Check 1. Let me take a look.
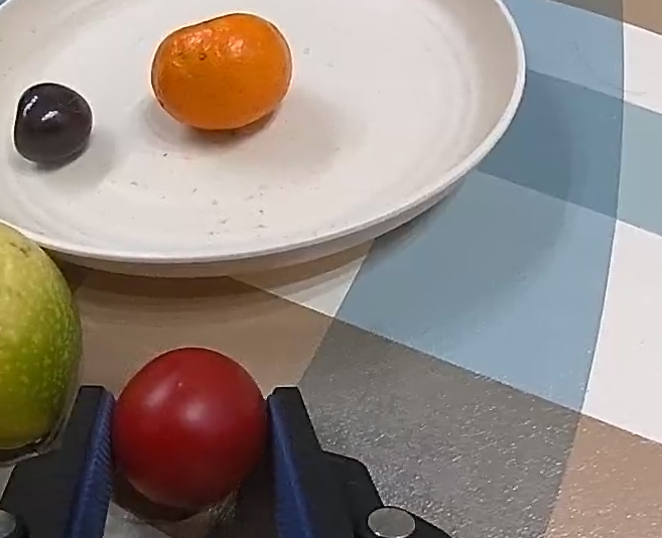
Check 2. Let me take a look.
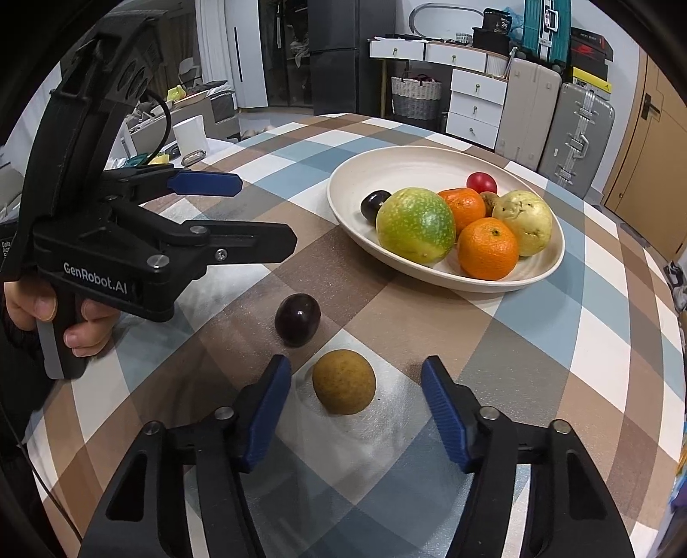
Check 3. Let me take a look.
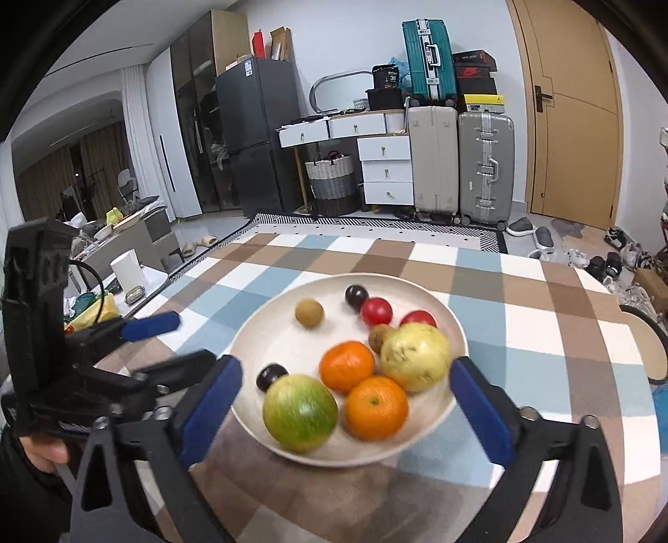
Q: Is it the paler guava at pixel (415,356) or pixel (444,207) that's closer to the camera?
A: The paler guava at pixel (415,356)
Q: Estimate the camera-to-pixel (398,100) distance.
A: 1282 millimetres
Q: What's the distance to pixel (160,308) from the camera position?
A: 327 millimetres
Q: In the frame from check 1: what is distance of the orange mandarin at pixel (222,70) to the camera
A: 161 millimetres
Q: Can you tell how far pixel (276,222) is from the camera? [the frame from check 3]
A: 1920 millimetres
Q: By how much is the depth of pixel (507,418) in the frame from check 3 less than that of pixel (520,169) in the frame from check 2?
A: 236 millimetres
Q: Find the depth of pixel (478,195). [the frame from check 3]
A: 1329 millimetres
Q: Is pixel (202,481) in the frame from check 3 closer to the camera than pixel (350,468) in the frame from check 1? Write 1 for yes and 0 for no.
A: 0
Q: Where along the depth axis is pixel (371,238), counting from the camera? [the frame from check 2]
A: 182 millimetres
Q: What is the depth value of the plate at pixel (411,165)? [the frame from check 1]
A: 176 millimetres
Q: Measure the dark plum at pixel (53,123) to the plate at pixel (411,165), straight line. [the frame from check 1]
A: 107 millimetres
